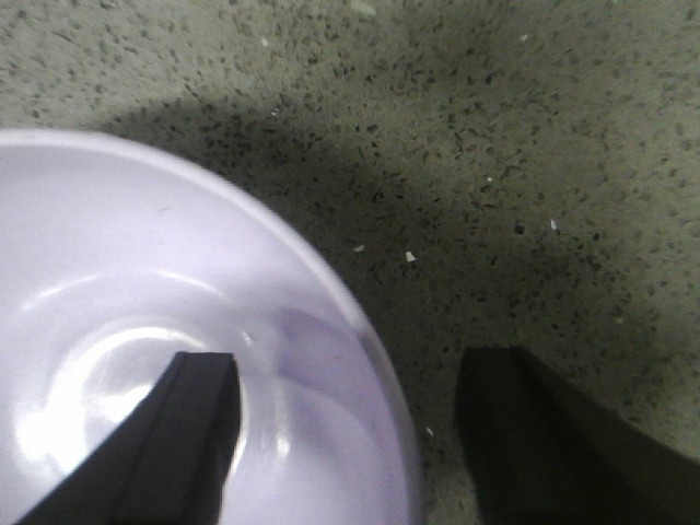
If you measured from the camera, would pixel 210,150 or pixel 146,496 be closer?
pixel 146,496

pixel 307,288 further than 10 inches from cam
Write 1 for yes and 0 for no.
0

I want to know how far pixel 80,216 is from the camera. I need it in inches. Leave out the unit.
5.2

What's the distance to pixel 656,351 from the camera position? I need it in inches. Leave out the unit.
5.8

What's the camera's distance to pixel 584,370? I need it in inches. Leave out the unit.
5.8

